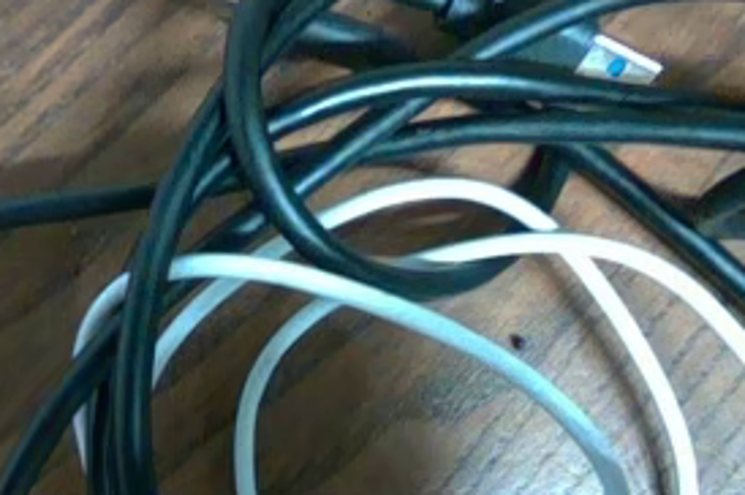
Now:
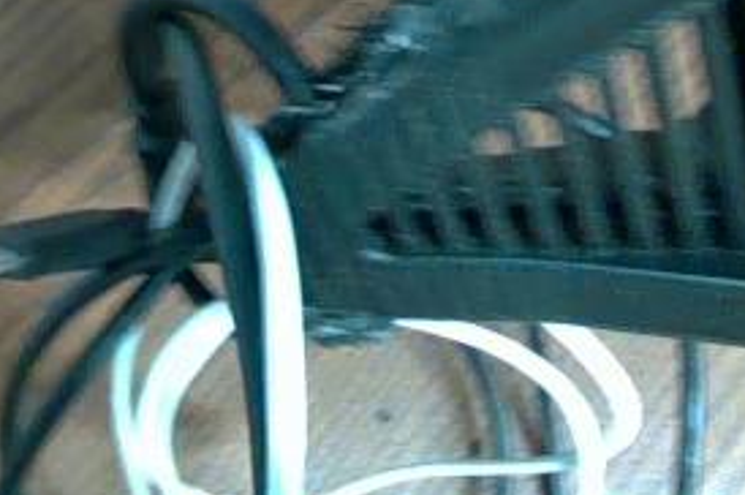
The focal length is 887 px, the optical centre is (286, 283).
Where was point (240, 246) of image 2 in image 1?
moved
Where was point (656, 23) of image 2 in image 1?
moved
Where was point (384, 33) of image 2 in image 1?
moved
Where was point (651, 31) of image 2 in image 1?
moved
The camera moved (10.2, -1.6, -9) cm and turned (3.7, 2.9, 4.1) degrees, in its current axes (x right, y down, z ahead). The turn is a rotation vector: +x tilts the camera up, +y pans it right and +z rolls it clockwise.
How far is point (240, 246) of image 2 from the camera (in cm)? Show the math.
In image 1: it moved, so can't triangulate
Estimated depth ≈ 9.8 cm
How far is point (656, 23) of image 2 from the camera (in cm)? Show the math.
In image 1: it moved, so can't triangulate
Estimated depth ≈ 7.7 cm
